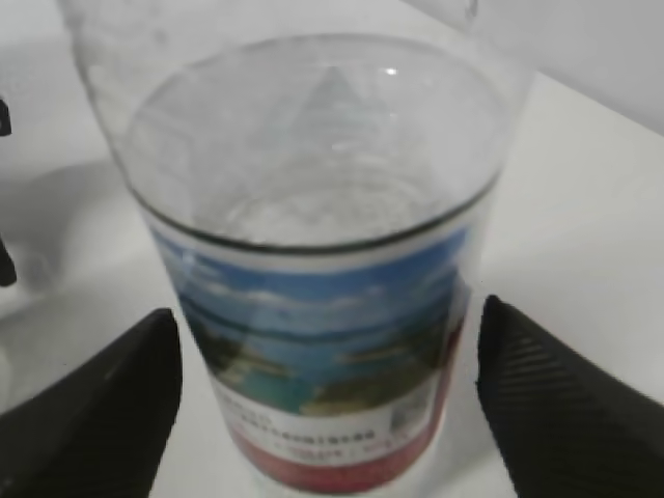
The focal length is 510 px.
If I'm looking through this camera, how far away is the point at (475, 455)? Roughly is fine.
approx. 7 in

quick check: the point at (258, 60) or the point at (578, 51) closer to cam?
the point at (578, 51)

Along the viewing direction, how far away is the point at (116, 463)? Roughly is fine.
approx. 3 in

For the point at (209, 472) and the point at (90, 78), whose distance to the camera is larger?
the point at (90, 78)

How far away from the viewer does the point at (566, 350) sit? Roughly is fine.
approx. 4 in

